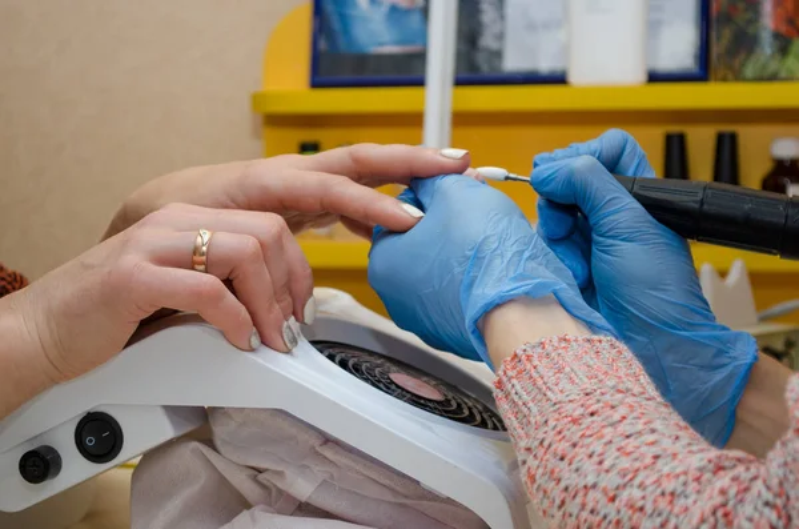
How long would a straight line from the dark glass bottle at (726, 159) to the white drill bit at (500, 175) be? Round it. Around 45 cm
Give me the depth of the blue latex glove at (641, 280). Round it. Around 62 cm
